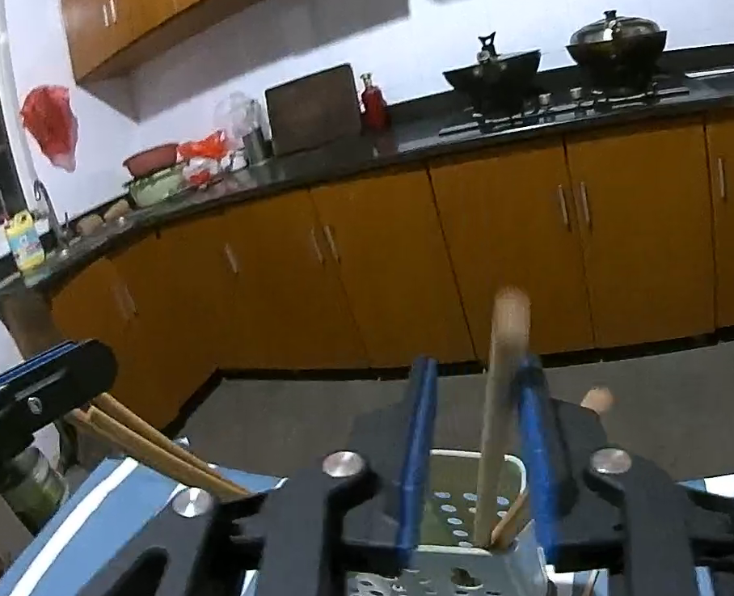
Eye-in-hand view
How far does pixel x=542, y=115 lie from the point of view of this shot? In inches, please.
About 48.4in.
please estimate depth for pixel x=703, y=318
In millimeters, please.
It's roughly 1230mm from the lens.
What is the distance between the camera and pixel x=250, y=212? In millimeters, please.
The depth is 1631mm.
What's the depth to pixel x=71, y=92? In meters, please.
It's roughly 2.016m from the lens.
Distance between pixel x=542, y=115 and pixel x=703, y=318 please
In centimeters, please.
I get 77.6cm.
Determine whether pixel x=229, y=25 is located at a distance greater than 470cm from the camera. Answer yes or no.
no
